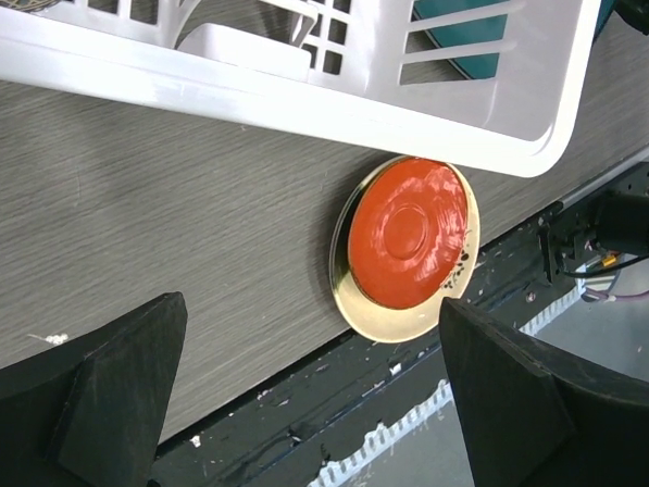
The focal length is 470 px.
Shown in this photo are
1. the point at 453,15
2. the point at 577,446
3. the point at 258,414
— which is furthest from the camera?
the point at 258,414

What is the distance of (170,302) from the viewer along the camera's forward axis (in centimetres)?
13.3

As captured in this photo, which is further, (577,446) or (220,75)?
(220,75)

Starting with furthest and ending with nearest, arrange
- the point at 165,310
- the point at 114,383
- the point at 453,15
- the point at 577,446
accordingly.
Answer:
the point at 453,15, the point at 165,310, the point at 114,383, the point at 577,446

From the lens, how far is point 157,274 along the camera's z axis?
0.288 m

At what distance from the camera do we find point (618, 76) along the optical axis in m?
0.499

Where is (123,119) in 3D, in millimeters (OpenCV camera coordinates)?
(-112, -69, 260)

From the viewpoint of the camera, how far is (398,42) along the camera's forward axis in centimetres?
30.7

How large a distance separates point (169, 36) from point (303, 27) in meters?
0.083

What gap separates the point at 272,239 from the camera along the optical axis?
325 mm

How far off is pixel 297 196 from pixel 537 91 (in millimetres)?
163

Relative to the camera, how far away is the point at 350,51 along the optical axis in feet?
1.022

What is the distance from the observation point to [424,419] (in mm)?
445

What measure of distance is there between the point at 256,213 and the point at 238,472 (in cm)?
19.5

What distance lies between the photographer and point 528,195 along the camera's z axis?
46.2 centimetres

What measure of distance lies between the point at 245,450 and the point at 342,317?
0.404 feet

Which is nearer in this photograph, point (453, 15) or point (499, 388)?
point (499, 388)

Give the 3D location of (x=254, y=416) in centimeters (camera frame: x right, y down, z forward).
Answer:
(-5.2, 12.9, 34.8)

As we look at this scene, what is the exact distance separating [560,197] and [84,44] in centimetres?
48.9

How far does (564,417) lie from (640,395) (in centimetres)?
1.1

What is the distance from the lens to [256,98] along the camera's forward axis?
14.1 cm

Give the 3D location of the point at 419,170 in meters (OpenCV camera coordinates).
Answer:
(0.070, -0.055, 0.350)

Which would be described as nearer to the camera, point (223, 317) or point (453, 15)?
point (453, 15)
